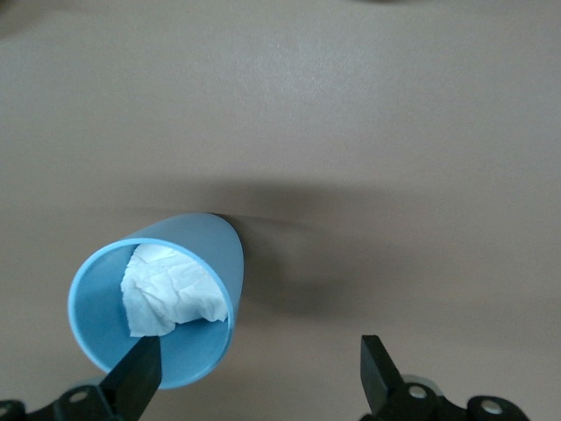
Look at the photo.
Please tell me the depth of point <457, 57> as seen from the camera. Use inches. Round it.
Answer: 9
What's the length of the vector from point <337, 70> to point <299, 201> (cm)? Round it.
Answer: 9
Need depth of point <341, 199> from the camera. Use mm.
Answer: 248
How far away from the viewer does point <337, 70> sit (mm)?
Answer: 228
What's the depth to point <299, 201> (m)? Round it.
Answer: 0.25
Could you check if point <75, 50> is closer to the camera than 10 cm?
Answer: No
